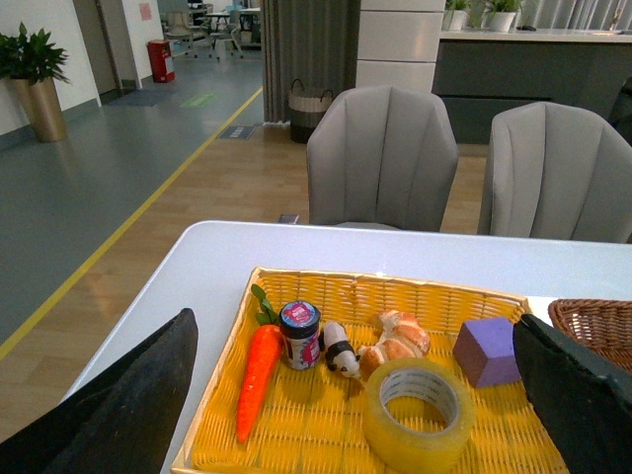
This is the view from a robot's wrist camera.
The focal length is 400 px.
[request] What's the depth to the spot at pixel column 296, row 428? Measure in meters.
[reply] Approx. 0.433 meters.
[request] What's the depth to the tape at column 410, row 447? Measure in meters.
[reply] Approx. 0.370 meters.
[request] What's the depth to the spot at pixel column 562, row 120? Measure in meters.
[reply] Approx. 0.974 meters.
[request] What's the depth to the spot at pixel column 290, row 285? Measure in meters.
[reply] Approx. 0.564 meters.
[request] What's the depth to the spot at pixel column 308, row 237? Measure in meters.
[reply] Approx. 0.807 meters.
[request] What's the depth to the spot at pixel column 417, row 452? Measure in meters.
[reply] Approx. 0.368 meters.
